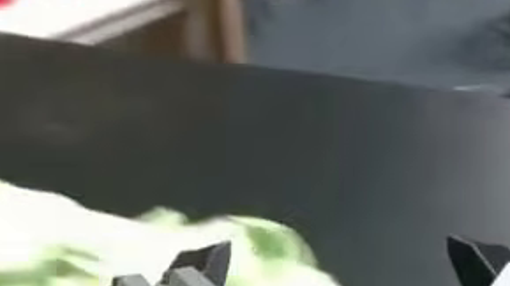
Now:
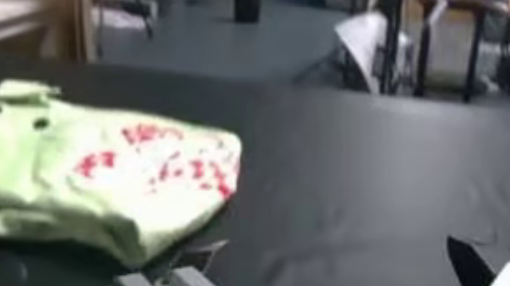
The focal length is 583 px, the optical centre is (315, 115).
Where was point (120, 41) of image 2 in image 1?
[288, 3]
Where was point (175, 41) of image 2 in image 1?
[343, 1]
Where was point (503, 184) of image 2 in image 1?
out of view
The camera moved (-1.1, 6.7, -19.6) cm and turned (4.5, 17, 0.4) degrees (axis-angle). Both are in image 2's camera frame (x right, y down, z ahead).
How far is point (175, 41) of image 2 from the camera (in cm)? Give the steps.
Match in image 1: (343, 1)
Lens distortion: small
With the camera's turn undone = (343, 1) rotated by (-4.5, -17, -0.4) degrees = (167, 46)
Disparity in x = 167 - 175 = -8 px, too small to triangulate
Depth ~ 453.4 cm
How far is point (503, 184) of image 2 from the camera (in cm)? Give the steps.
Match in image 1: out of view, so can't triangulate
Depth ~ 56.2 cm
